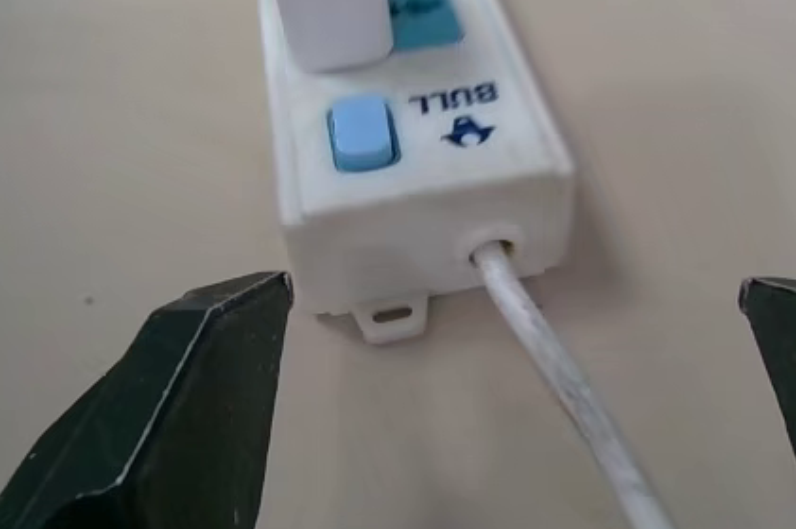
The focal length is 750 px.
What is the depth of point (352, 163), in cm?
13.5
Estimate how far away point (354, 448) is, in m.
0.14
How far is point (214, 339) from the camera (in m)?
0.07
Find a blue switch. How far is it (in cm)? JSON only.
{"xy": [358, 131], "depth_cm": 13.8}
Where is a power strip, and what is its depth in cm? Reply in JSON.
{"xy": [415, 131], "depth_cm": 14.2}
